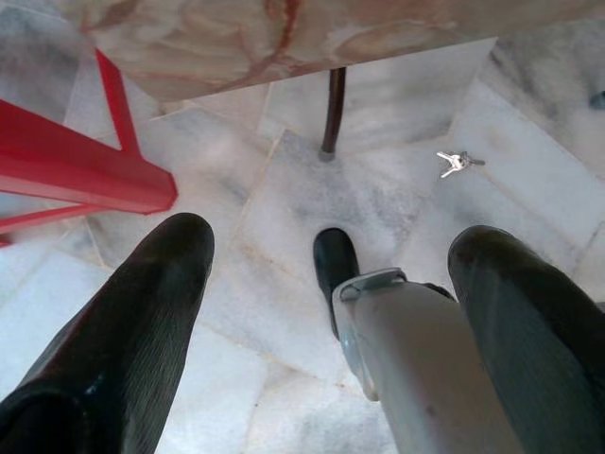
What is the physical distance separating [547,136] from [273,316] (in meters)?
0.58

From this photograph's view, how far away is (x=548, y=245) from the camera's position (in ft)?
2.23

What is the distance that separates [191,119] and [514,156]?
1.873 ft

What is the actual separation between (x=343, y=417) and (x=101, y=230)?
1.753 ft

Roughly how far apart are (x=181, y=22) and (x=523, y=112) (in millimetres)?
627

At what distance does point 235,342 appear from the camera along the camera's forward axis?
672 mm

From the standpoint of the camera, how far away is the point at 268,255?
2.205 ft

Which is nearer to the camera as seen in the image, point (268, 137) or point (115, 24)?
point (115, 24)

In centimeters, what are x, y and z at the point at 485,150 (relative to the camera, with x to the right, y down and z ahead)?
(32.2, -13.1, 67.6)

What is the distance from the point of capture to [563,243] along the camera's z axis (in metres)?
0.68

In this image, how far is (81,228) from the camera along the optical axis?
670 millimetres

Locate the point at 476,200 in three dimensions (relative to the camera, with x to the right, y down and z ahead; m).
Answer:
(0.307, -0.045, 0.677)

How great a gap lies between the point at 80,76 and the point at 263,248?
0.43 metres

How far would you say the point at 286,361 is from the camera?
2.207 feet

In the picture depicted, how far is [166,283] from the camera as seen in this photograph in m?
0.07

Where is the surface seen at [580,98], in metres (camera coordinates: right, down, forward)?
(0.492, -0.223, 0.676)

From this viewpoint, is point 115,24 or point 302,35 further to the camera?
point 302,35

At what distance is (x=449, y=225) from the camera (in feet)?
2.22

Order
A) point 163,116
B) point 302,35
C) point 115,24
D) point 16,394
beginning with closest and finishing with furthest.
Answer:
point 16,394
point 115,24
point 302,35
point 163,116

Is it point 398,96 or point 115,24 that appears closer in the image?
point 115,24

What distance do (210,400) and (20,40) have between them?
27.88 inches

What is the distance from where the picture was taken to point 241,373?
26.47 inches

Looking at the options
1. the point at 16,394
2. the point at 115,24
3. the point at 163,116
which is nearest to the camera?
the point at 16,394
